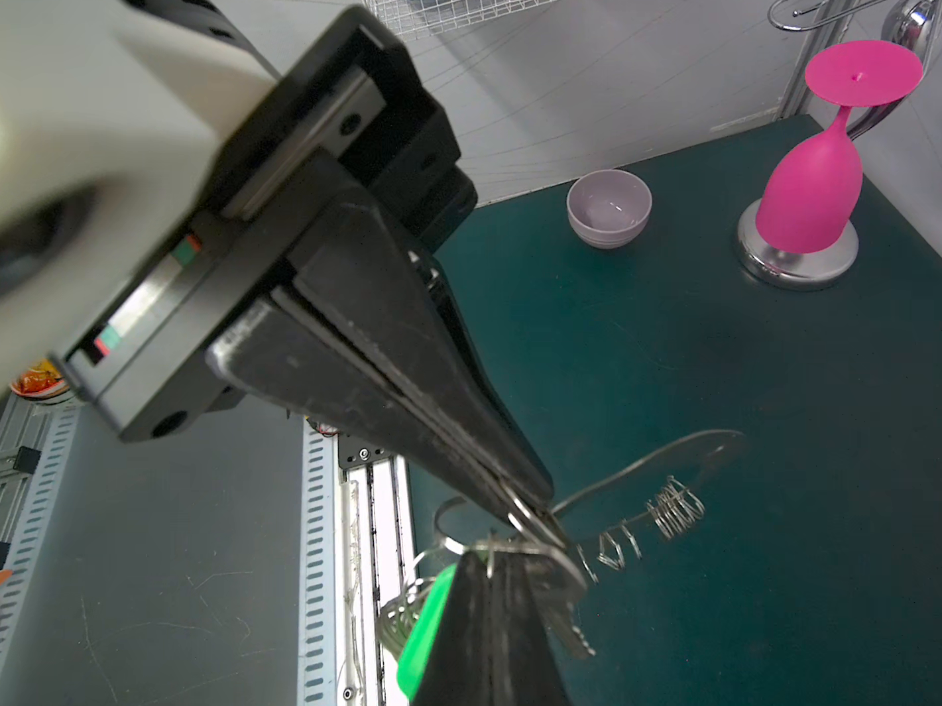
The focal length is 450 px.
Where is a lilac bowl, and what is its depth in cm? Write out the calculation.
Position in the image: (610, 197)
Edge pixels: (567, 209), (650, 209)
Apparent size = 650 - 567 = 83 px
Real size ≈ 12.3 cm
Depth = focal length * real size / apparent size = 450 * 12.3 / 83 = 66.7 cm
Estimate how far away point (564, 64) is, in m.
0.654
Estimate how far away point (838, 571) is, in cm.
43.7
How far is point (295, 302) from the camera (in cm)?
9.9
